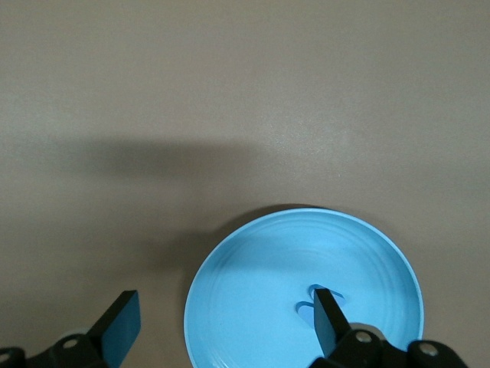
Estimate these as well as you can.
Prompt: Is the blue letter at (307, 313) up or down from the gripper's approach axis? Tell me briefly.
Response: It's down in the gripper's frame.

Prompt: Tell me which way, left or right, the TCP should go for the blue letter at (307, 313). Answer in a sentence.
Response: Measured against the claw, the blue letter at (307, 313) lies right.

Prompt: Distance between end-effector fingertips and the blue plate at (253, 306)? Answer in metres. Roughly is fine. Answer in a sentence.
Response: Distance from the claw tips to the blue plate at (253, 306) is estimated at 0.11 meters.

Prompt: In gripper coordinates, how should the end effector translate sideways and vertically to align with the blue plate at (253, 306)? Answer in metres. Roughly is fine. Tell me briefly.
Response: Move the gripper 0.02 meters right and 0.06 meters down.

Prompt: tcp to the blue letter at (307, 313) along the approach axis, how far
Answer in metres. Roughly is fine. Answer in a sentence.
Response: The approach-axis offset between the TCP and the blue letter at (307, 313) is 0.08 meters.

